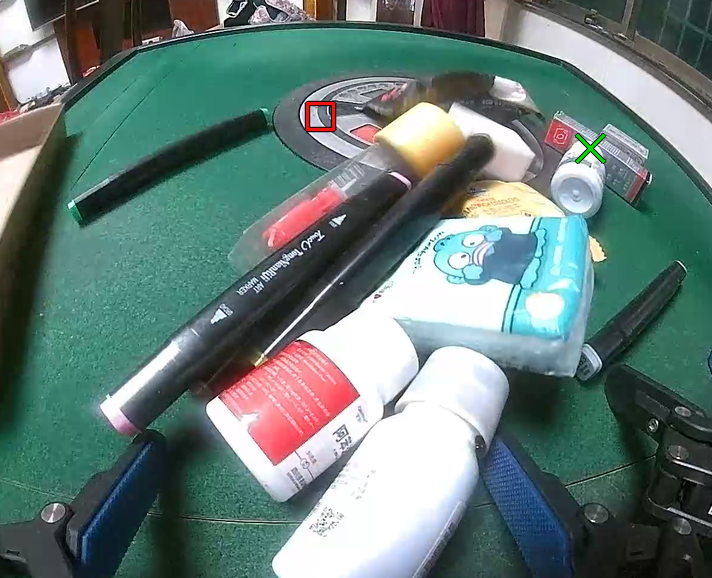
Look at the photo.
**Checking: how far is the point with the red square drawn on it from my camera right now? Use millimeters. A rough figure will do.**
278 millimeters.

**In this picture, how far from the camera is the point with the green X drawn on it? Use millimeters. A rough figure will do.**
236 millimeters.

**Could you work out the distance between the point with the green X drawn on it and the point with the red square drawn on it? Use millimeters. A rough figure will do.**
219 millimeters.

